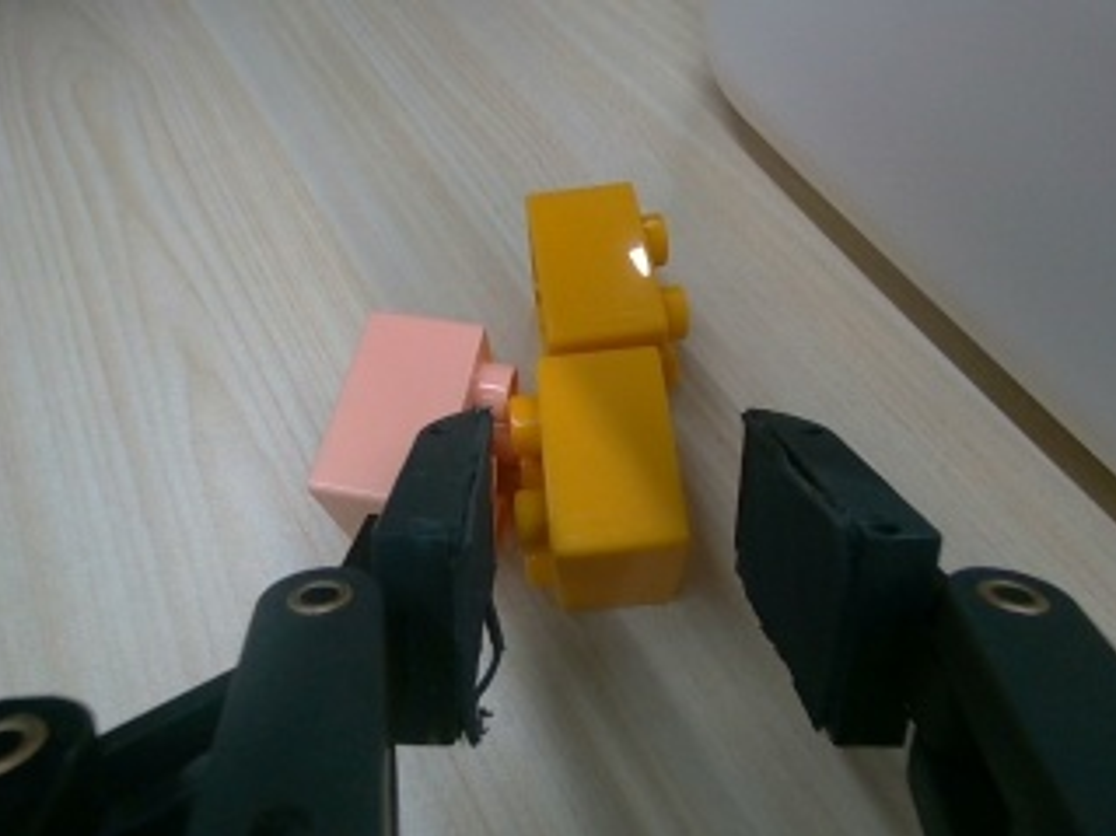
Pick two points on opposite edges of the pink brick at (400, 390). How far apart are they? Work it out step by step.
Physical size ~ 3.1 cm
Edge pixels: (316, 460), (478, 327)
Apparent size = sqrt((478 - 316)**2 + (460 - 327)**2) = 210 px
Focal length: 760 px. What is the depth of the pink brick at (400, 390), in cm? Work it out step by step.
Distance from the camera = focal length * physical size / apparent size = 760 * 3.1 / 210 = 11.2 cm
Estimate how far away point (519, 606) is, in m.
0.129
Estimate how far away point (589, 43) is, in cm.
19.8
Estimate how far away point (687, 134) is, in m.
0.181
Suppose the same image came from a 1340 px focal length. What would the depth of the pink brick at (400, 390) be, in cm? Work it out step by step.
Distance from the camera = focal length * physical size / apparent size = 1340 * 3.1 / 210 = 19.8 cm
